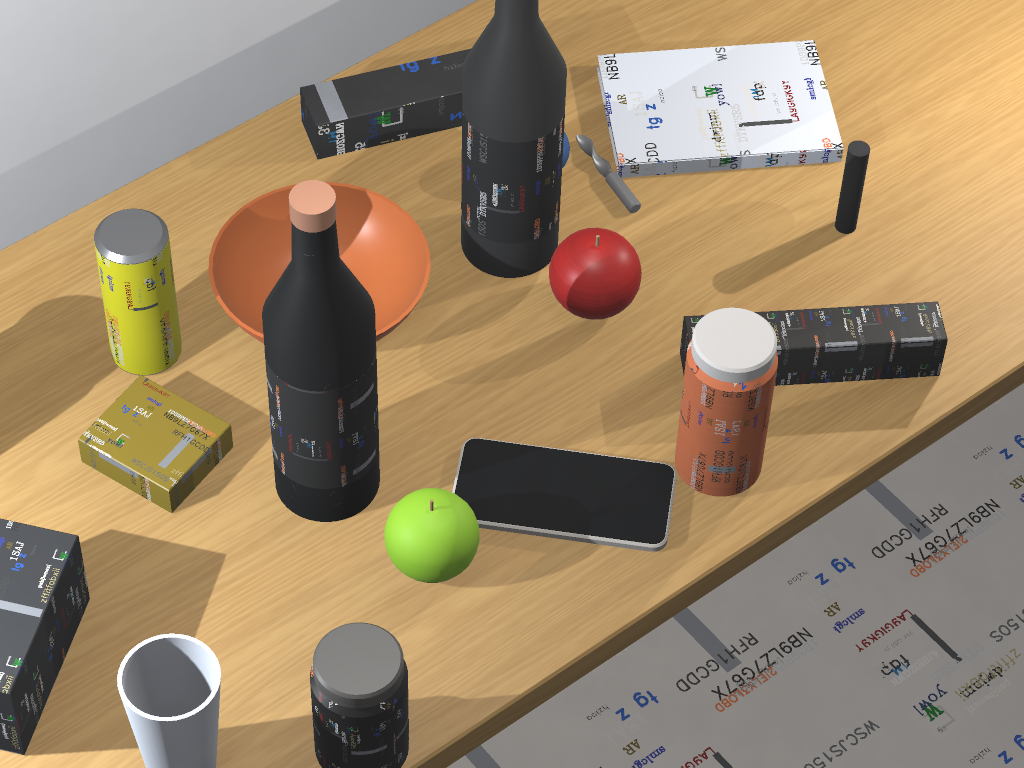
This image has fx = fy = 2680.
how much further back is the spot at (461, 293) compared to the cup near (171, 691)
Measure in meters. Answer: 0.29 m
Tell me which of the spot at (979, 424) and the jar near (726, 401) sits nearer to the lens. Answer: The jar near (726, 401)
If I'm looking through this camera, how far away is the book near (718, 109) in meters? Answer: 2.16 m
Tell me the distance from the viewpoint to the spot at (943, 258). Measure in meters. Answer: 2.09 m
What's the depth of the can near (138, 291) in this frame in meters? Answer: 1.92 m
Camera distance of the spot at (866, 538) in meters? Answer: 2.75 m
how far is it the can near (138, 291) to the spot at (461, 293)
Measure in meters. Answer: 0.27 m
